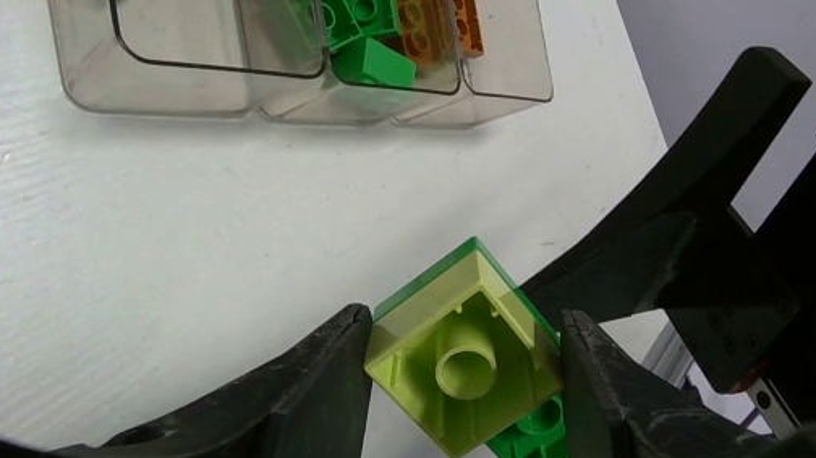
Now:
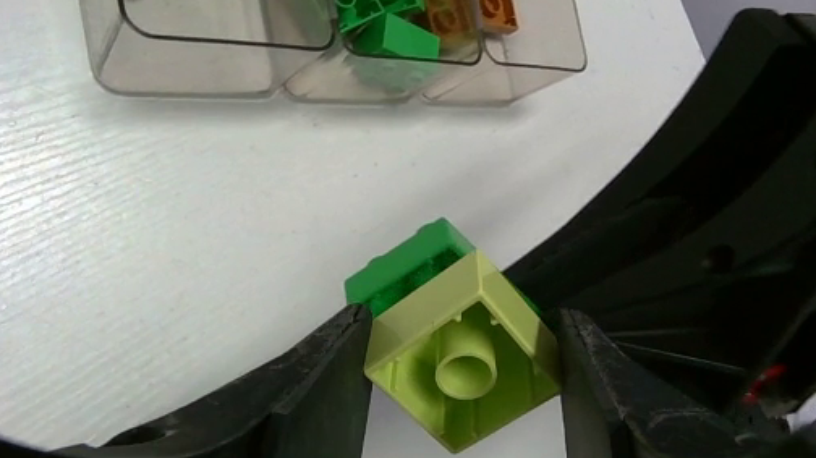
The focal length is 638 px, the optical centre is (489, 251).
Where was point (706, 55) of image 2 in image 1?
[652, 83]
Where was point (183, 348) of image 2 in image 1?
[156, 378]
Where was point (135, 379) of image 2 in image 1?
[105, 411]
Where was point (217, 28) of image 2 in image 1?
[193, 44]
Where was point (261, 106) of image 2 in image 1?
[235, 125]
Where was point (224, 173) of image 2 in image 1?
[198, 195]
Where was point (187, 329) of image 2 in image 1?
[159, 357]
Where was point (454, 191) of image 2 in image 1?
[421, 213]
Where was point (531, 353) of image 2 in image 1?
moved
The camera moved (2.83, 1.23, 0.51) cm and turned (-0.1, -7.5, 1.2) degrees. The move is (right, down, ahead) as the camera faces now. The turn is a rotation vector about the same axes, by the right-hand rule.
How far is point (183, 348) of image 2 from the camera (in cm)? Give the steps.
Same point in image 1: (156, 378)
Lens distortion: small
Without the rotation = (156, 378) rotated by (0.1, 7.5, -1.2) degrees = (259, 375)
Shift in x = 259 - 183 = 76 px
Pixels from centre = 259 - 489 = -230 px
Depth = (focal length * move right - pixels from centre * move ahead) / shift = (638 * 2.83 - (-230) * 0.51) / 76 = (1805.54 - (-117.3)) / 76 = 1922.84 / 76 = 25.3 cm
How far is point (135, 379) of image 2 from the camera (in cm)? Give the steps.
Same point in image 1: (105, 411)
Lens distortion: small
Without the rotation = (105, 411) rotated by (0.1, 7.5, -1.2) degrees = (214, 406)
Shift in x = 214 - 135 = 79 px
Pixels from centre = 214 - 489 = -275 px
Depth = (focal length * move right - pixels from centre * move ahead) / shift = (638 * 2.83 - (-275) * 0.51) / 79 = (1805.54 - (-140.25)) / 79 = 1945.79 / 79 = 24.6 cm
